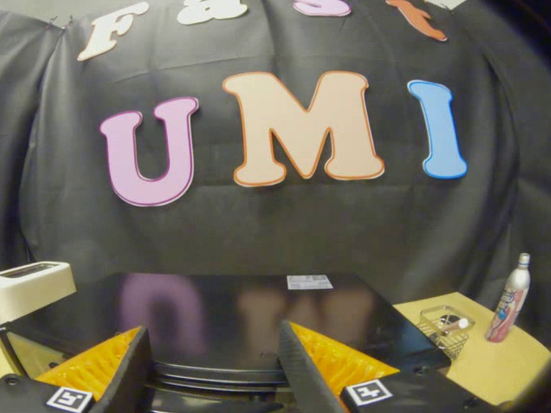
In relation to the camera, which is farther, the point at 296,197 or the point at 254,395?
the point at 296,197

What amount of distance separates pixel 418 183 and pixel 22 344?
0.767m

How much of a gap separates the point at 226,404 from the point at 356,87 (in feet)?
2.361

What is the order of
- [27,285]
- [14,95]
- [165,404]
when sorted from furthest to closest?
1. [14,95]
2. [27,285]
3. [165,404]

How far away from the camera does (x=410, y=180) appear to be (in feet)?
1.969

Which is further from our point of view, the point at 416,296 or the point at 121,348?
the point at 416,296

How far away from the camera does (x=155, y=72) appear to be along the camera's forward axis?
609 millimetres

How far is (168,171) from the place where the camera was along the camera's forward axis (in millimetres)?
603

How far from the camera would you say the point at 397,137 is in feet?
1.962

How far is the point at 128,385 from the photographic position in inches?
2.88

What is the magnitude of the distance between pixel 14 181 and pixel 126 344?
35.94 inches

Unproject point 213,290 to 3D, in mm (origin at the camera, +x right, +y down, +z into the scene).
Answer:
(-62, 101, 259)

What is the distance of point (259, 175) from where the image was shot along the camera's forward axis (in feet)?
1.952

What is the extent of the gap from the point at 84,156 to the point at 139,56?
40.1 centimetres

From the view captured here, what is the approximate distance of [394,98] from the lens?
59.8 centimetres

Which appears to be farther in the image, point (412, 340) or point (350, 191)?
point (350, 191)

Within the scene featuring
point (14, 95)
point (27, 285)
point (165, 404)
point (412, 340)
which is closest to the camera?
point (165, 404)

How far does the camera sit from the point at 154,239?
23.91 inches

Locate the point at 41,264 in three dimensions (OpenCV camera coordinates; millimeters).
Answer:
(-596, 165, 474)

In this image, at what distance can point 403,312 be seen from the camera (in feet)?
1.755

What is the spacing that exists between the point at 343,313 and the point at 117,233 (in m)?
0.627

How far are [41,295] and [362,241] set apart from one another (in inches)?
28.79

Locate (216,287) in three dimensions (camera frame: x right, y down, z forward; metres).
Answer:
(-0.061, 0.101, 0.268)
